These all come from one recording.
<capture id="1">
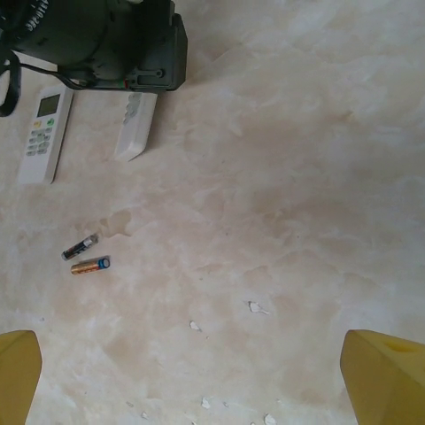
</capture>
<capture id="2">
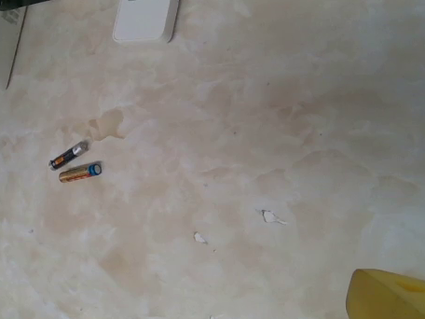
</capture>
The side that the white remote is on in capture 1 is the left.
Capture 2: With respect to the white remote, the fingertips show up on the right side of the frame.
